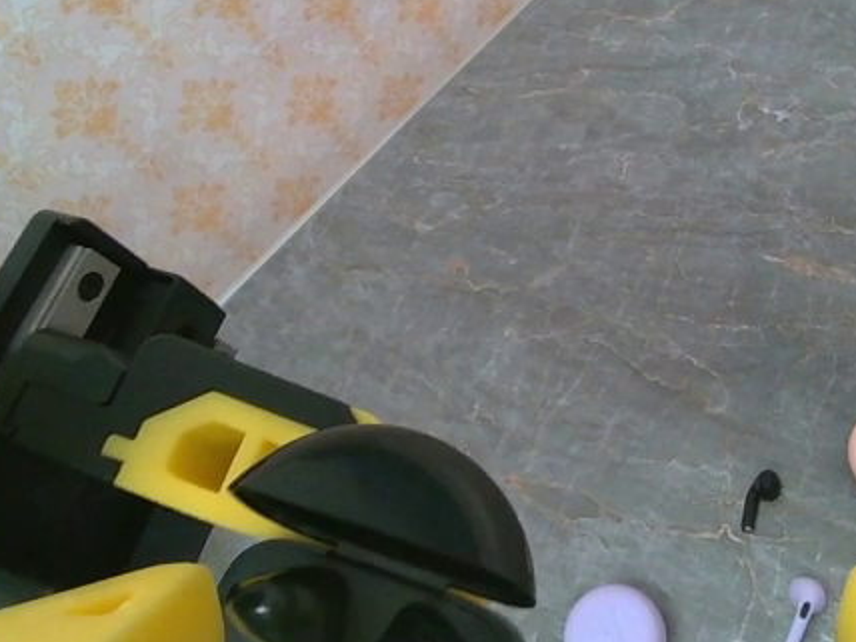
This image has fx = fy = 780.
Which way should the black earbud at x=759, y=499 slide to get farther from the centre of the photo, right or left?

right

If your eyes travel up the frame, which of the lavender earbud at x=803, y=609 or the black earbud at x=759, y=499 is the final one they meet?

the black earbud

